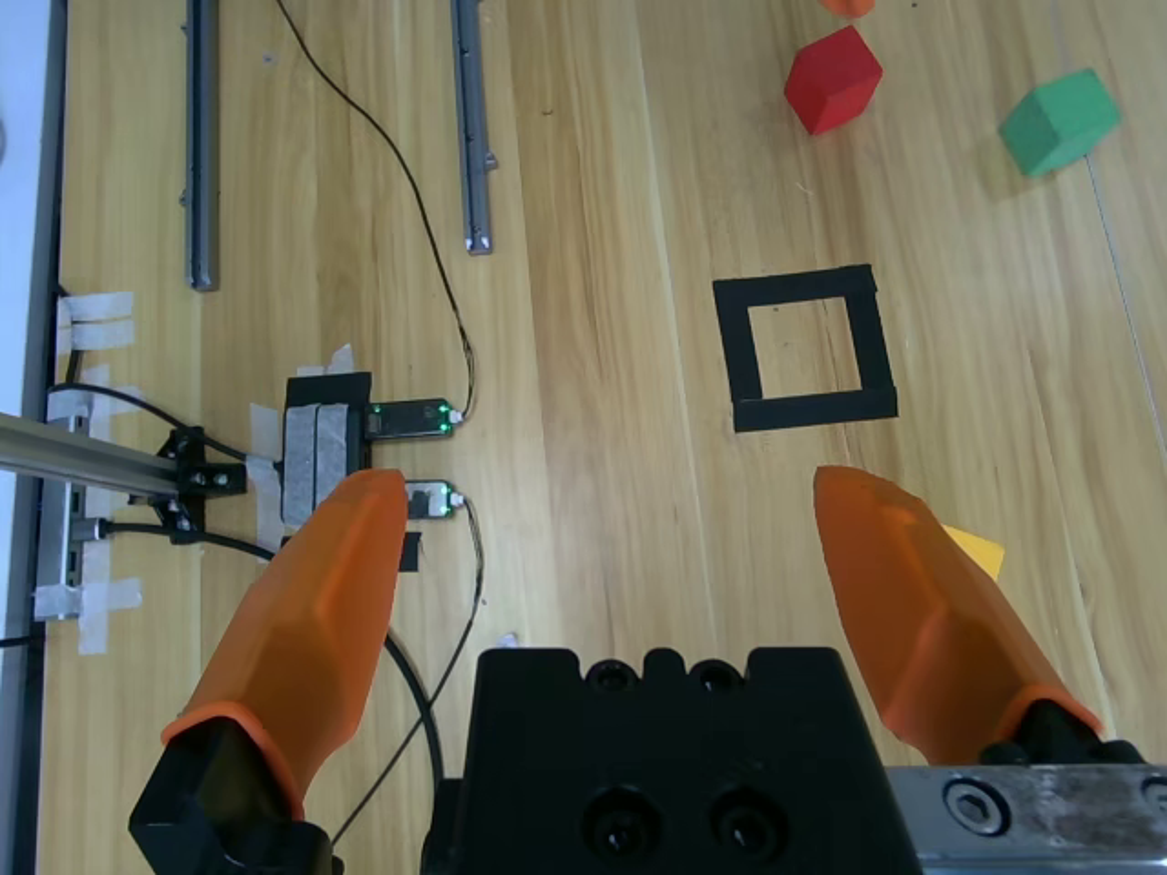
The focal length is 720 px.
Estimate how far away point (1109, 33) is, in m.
0.483
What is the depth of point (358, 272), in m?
0.479
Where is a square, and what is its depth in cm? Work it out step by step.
Pixel: (794, 288)
Opposite edges: (724, 358), (886, 340)
Size in pixels = sqrt((886 - 724)^2 + (358 - 340)^2) = 163 px
Actual size ≈ 10.3 cm
Depth = focal length * actual size / size in pixels = 720 * 10.3 / 163 = 45.5 cm
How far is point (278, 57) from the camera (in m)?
0.513
